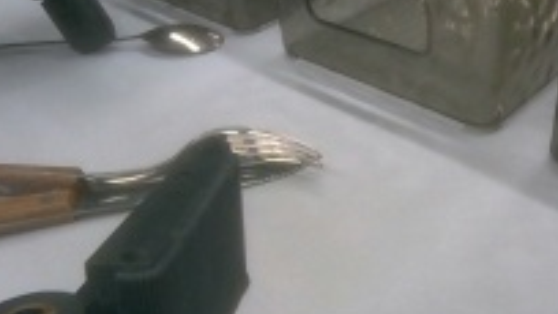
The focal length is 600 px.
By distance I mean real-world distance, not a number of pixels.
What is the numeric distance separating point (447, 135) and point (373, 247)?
0.268 ft

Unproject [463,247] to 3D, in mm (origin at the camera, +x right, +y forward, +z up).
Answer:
(70, 219, -34)

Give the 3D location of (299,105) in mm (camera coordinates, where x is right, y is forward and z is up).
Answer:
(12, 319, 28)

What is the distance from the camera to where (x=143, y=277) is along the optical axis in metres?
0.068

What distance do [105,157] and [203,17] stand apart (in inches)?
6.28

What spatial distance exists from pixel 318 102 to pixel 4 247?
0.159 m

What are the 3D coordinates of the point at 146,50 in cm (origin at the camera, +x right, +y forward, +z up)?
(-8.3, 40.0, 6.9)

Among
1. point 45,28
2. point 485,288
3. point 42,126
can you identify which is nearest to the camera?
point 485,288

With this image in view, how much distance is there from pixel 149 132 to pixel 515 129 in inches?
7.24

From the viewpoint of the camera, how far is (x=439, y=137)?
27.8cm

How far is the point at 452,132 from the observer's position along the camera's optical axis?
0.279m

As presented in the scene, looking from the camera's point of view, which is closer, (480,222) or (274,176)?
(480,222)

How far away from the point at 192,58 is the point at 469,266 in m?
0.233

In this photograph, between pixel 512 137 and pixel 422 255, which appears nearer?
pixel 422 255

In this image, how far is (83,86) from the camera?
1.214ft

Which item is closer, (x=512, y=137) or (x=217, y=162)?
(x=217, y=162)

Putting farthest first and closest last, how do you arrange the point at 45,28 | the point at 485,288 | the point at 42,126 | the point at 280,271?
the point at 45,28 → the point at 42,126 → the point at 280,271 → the point at 485,288

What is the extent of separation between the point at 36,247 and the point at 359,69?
0.175m

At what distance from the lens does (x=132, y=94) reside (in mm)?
354

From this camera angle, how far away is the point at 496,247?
0.216 meters

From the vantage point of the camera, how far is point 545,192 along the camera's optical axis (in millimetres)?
235

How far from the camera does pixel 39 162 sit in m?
0.309

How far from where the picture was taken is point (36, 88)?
1.224 ft
